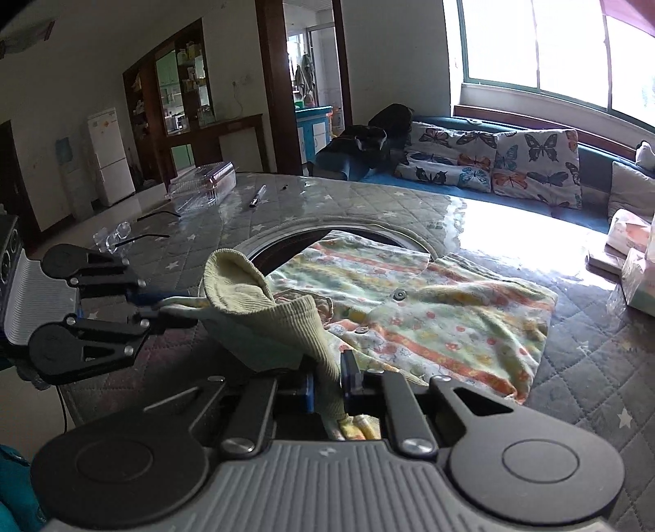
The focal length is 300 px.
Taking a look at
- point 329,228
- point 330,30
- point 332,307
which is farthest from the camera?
point 330,30

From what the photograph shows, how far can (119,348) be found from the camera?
18.2 cm

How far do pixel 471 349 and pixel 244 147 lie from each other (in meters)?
3.124

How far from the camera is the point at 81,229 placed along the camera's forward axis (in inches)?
118.49

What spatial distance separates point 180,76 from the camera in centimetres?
281.8

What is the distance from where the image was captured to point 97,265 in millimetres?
209

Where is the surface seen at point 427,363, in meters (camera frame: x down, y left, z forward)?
(0.068, -0.086, 0.246)

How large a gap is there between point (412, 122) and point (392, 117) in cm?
13.7

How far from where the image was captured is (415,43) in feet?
5.059

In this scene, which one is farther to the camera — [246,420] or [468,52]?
[468,52]

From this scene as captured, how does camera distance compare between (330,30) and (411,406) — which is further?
(330,30)

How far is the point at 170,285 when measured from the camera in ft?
1.303

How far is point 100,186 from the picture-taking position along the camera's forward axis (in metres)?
3.321

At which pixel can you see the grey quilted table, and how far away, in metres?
(581, 368), 0.209 metres

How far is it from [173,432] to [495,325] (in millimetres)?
290

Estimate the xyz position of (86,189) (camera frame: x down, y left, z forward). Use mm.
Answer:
(-1408, 3586, 3306)

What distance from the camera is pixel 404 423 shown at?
62 millimetres

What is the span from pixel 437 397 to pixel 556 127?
8.074 ft
